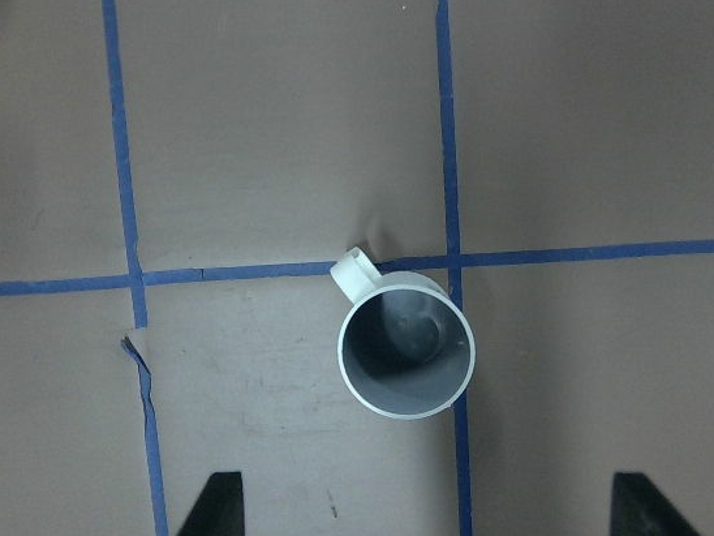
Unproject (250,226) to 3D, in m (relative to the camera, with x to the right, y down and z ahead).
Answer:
(-0.079, -0.031, 0.454)

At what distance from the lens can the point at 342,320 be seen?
460mm

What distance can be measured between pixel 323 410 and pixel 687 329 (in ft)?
0.928

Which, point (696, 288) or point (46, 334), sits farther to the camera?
point (46, 334)

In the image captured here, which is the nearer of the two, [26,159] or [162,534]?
[26,159]

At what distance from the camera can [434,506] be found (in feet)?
1.555

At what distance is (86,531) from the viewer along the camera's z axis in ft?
1.611

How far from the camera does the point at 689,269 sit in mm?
440

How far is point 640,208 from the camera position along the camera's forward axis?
437mm

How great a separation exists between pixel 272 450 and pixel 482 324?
0.626 feet

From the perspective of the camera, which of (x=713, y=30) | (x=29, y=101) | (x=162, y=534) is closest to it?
(x=713, y=30)

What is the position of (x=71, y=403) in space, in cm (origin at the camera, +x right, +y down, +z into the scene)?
(-22.3, 10.6, 47.8)

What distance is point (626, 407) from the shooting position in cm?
45.6

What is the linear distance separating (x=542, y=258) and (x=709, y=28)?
0.659ft

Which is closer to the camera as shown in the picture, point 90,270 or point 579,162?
point 579,162

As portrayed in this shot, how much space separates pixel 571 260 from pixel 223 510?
0.372m

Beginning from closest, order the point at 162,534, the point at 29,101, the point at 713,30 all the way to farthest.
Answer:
the point at 713,30 < the point at 29,101 < the point at 162,534

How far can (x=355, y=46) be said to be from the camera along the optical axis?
1.424 ft

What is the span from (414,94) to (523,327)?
0.191 m

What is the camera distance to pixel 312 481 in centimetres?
47.7

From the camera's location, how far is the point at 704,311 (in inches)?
17.45

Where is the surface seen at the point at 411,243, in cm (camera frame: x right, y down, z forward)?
(4.1, -1.9, 45.0)

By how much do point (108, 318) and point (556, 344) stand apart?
34.2cm
